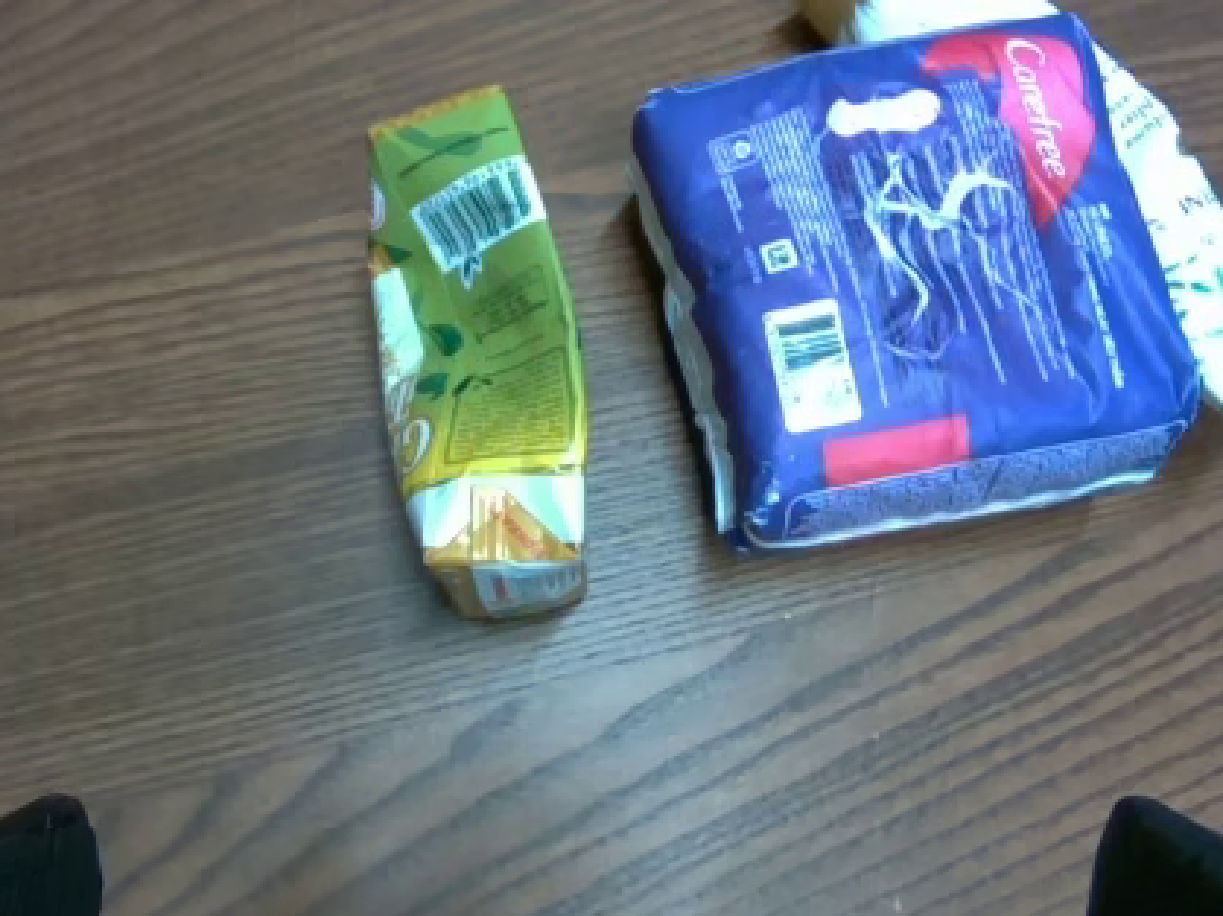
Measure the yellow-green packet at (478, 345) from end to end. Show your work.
True size ~ 13.6 cm
Edge pixels: (449, 101), (511, 617)
Size in the image = sqrt((511 - 449)**2 + (617 - 101)**2) = 520 px
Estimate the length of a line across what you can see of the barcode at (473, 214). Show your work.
True size ~ 3.3 cm
Edge pixels: (427, 242), (532, 179)
Size in the image = sqrt((532 - 427)**2 + (242 - 179)**2) = 122 px
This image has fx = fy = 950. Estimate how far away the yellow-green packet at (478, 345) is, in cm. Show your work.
Depth = focal length * true size / size in the image = 950 * 13.6 / 520 = 24.8 cm
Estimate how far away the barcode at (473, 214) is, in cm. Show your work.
Depth = focal length * true size / size in the image = 950 * 3.3 / 122 = 25.7 cm
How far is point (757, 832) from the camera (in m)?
0.259
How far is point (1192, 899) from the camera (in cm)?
7.3
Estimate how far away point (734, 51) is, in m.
0.335
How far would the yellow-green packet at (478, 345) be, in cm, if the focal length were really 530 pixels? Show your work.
Depth = focal length * true size / size in the image = 530 * 13.6 / 520 = 13.9 cm
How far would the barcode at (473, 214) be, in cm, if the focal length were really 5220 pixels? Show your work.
Depth = focal length * true size / size in the image = 5220 * 3.3 / 122 = 141.2 cm
